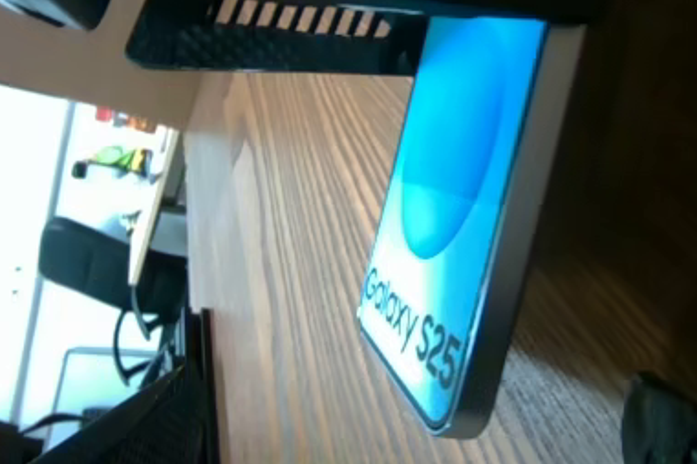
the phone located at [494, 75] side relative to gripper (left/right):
Right.
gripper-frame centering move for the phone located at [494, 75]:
Right by 1 centimeter, then up by 4 centimeters.
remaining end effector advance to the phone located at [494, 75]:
3 centimeters.
